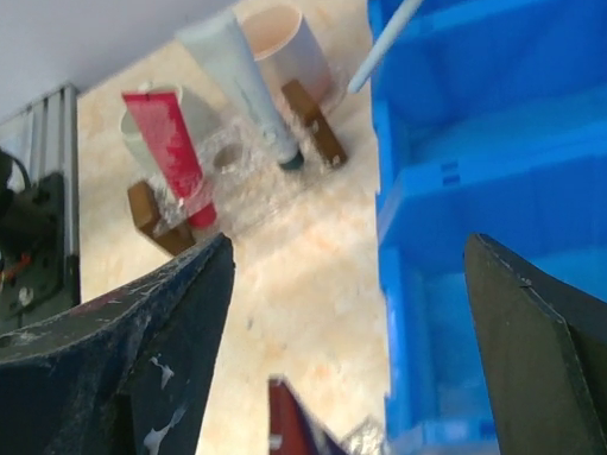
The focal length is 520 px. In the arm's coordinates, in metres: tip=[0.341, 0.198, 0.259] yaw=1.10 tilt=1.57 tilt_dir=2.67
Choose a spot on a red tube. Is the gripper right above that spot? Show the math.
Red tube: at (152, 107)
Where the gripper would land: (473, 440)
Gap right in the picture ≈ -0.201 m
Gap up in the picture ≈ 0.222 m
Picture right, in the arm's axes = (cos(yaw), sin(yaw)) = (cos(1.10), sin(1.10)) = (0.454, 0.891)
Picture up, in the arm's axes = (-sin(yaw), cos(yaw)) = (-0.891, 0.454)
Move = gap right × picture right + gap up × picture up = -0.201 × (0.454, 0.891) + 0.222 × (-0.891, 0.454) = (-0.289, -0.078) m
Goal = tip + move = (0.341, 0.198) + (-0.289, -0.078) = (0.052, 0.120) m
Length of the move = √((-0.289)² + (-0.078)²) = 0.299 m
Lined up (within 0.02 m)? 0.299 ≥ 0.02, so no
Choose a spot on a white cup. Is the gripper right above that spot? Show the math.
White cup: at (202, 119)
Where the gripper would land: (473, 440)
Gap right in the picture ≈ -0.224 m
Gap up in the picture ≈ 0.298 m
Picture right, in the arm's axes = (cos(yaw), sin(yaw)) = (cos(1.10), sin(1.10)) = (0.454, 0.891)
Picture up, in the arm's axes = (-sin(yaw), cos(yaw)) = (-0.891, 0.454)
Move = gap right × picture right + gap up × picture up = -0.224 × (0.454, 0.891) + 0.298 × (-0.891, 0.454) = (-0.367, -0.064) m
Goal = tip + move = (0.341, 0.198) + (-0.367, -0.064) = (-0.026, 0.134) m
Length of the move = √((-0.367)² + (-0.064)²) = 0.373 m
Lined up (within 0.02 m)? 0.373 ≥ 0.02, so no
